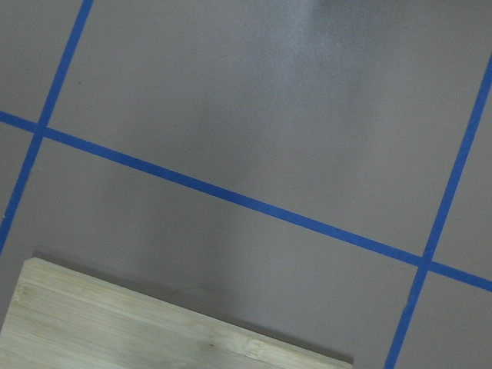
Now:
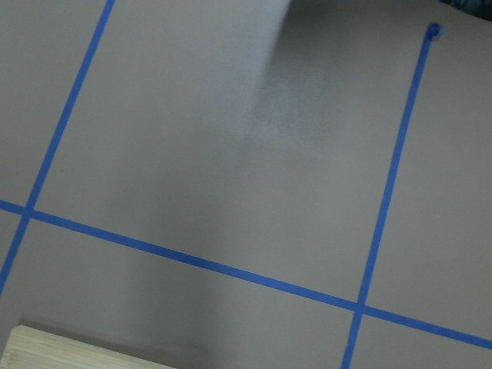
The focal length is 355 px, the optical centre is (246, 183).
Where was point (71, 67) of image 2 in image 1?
out of view
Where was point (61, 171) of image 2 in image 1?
[78, 83]
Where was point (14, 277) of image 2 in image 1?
[26, 204]
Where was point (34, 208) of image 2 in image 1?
[48, 126]
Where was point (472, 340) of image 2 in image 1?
out of view
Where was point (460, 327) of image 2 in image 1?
out of view
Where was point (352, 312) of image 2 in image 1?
[415, 267]
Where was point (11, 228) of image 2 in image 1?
[21, 148]
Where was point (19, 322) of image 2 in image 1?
[32, 254]
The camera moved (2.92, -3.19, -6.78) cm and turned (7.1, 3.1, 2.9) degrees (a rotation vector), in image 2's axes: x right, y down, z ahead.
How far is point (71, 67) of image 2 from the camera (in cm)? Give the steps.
Match in image 1: out of view, so can't triangulate
Depth by eye ≈ 43.3 cm
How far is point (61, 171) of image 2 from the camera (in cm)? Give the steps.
Match in image 1: (78, 83)
Lens distortion: small
Without the rotation = (78, 83) rotated by (-7.1, -3.1, -2.9) degrees = (55, 136)
Shift in y = 136 - 171 = -35 px
Pixels from centre = 136 - 183 = -47 px
Depth = (focal length * move down - pixels from centre * move ahead) / shift = (355 * (-3.19) - (-47) * (-6.78)) / (-35) = (-1132.45 - 318.66) / (-35) = -1451.11 / (-35) = 41.5 cm
